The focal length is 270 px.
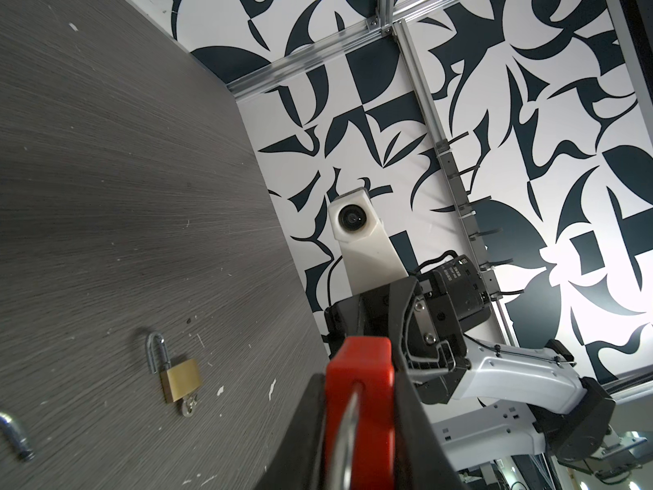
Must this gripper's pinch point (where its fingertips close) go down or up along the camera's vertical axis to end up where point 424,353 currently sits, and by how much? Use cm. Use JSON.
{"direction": "down", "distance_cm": 2.1}

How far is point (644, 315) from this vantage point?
61.3cm

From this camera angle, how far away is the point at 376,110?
69.2cm

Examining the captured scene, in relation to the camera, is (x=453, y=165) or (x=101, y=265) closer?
(x=101, y=265)

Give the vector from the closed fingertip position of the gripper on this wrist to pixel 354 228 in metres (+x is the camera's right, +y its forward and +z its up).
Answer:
(0.012, 0.113, 0.060)

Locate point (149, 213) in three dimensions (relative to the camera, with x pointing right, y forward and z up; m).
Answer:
(-0.188, 0.317, 0.032)

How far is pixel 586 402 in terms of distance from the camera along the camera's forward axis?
316 millimetres

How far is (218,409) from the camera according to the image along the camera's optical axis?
0.316m

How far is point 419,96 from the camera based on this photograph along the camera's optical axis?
2.144ft

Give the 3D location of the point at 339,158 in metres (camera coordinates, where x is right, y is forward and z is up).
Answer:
(0.039, 0.720, 0.217)

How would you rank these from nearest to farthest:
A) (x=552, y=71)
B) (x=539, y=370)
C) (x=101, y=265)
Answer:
(x=101, y=265) < (x=539, y=370) < (x=552, y=71)

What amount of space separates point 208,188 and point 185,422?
293 mm

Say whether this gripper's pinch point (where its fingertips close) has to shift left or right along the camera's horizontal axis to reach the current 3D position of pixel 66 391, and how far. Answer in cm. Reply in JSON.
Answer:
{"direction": "left", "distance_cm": 17.7}

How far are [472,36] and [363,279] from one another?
739mm

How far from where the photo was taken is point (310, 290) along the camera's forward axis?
76.7 cm

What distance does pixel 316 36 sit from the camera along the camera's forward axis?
659 mm

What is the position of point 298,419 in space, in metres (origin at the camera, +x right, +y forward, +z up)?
(-0.007, 0.073, -0.042)

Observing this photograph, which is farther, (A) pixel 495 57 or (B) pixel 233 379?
(A) pixel 495 57

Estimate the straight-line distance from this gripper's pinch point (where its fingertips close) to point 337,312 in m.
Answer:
0.121

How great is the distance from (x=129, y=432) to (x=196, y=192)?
10.65 inches

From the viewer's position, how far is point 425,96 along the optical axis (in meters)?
0.646

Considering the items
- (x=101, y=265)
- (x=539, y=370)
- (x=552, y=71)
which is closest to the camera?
(x=101, y=265)

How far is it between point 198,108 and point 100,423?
1.459 feet

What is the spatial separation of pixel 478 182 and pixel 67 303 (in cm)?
74.9

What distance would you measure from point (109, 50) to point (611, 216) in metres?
1.012

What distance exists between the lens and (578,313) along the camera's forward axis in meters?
0.641

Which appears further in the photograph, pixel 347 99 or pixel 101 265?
pixel 347 99
